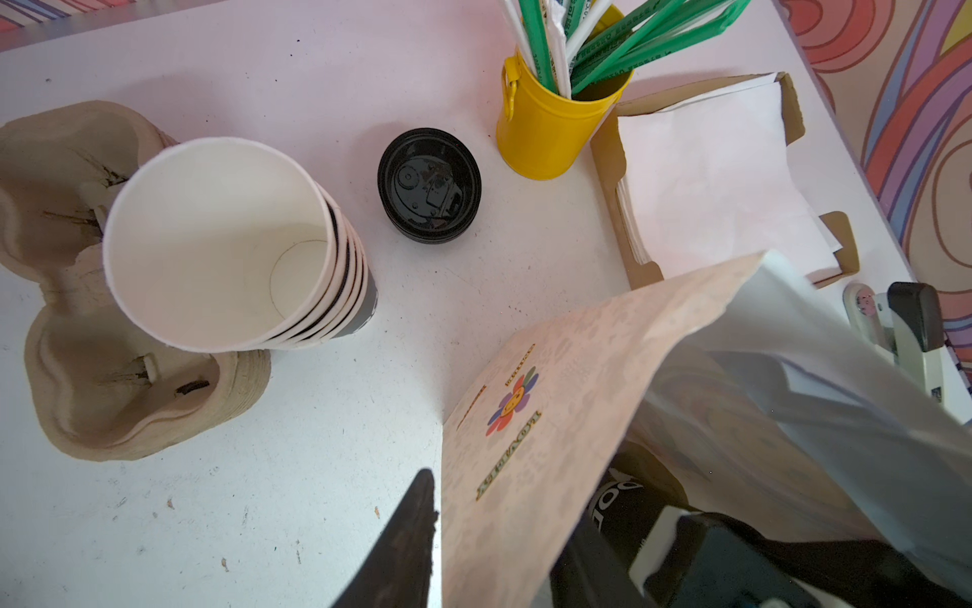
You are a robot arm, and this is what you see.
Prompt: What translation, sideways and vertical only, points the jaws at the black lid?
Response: Shift 5.3 centimeters to the left and 3.4 centimeters up.

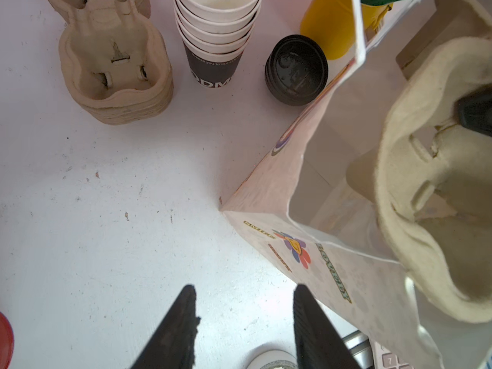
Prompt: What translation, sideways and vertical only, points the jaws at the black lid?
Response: Shift 7.5 centimeters to the right and 2.1 centimeters up.

